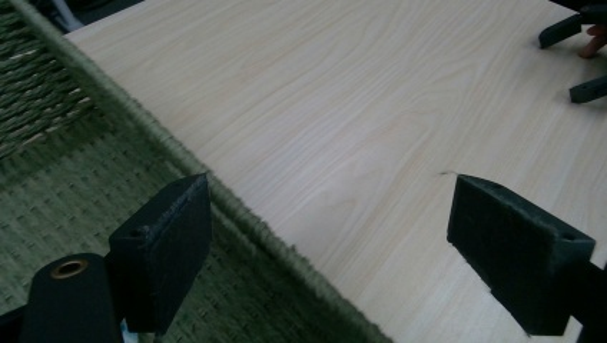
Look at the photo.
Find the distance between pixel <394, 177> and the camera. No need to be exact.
0.27 m
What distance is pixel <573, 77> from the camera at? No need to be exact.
0.36 m
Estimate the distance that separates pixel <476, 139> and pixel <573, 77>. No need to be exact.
0.18 m
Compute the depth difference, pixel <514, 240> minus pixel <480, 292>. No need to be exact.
-0.15 m
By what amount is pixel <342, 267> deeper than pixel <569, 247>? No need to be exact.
0.16 m
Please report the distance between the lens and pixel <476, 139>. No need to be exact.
0.30 m
